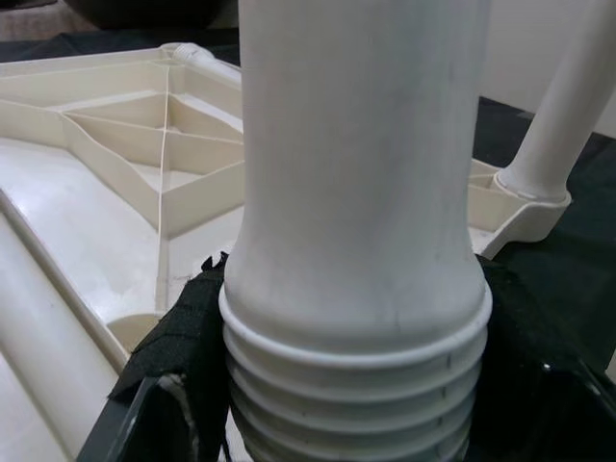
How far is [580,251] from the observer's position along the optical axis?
276 millimetres

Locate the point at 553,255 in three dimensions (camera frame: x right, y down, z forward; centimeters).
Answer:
(16.7, 1.7, 27.1)

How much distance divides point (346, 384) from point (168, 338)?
2.8cm

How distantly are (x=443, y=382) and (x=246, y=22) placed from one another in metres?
0.06

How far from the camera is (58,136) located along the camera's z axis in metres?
0.32

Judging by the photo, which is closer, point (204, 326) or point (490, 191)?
point (204, 326)

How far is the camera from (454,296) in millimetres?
60

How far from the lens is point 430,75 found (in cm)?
5.4

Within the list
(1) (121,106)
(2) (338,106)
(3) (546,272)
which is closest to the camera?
(2) (338,106)

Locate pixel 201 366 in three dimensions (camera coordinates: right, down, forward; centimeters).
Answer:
(-1.7, 2.1, 6.0)

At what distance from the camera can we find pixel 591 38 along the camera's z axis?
0.26 meters

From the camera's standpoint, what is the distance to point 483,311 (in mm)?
63

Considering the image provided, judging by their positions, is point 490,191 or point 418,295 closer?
point 418,295

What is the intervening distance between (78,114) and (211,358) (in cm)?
33.0

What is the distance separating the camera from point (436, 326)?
5.8cm

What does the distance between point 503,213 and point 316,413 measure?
0.27 m

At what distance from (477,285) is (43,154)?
34.4 cm

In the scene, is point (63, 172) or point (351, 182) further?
point (63, 172)

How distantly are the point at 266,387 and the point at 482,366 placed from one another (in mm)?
37

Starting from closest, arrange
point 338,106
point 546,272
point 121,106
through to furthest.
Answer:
1. point 338,106
2. point 546,272
3. point 121,106

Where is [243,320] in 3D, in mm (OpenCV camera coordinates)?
(-11, 15, 64)

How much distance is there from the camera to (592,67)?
10.51 inches

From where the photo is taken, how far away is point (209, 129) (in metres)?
0.36
